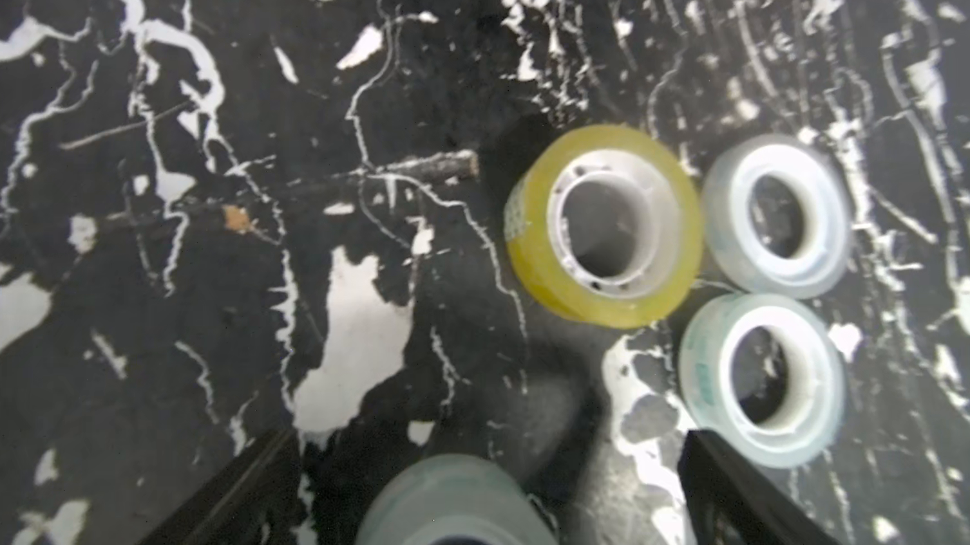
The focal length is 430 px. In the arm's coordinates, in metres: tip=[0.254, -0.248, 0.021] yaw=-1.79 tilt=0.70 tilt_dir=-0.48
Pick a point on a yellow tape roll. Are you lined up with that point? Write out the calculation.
Yellow tape roll: at (603, 155)
Going straight down, the gripper lands at: (482, 435)
Offset right in the image ≈ 0.028 m
Offset up in the image ≈ 0.065 m
Image right, in the arm's axes = (cos(yaw), sin(yaw)) = (cos(-1.79), sin(-1.79)) = (-0.217, -0.976)
Image up, in the arm's axes = (-sin(yaw), cos(yaw)) = (0.976, -0.217)
Move = offset right × image right + offset up × image up = 0.028 × (-0.217, -0.976) + 0.065 × (0.976, -0.217) = (0.057, -0.041) m
Goal = tip + move = (0.254, -0.248) + (0.057, -0.041) = (0.311, -0.289) m
Length of the move = √(0.057² + (-0.041)²) = 0.070 m
Lined up (within 0.02 m)? 0.070 ≥ 0.02, so no
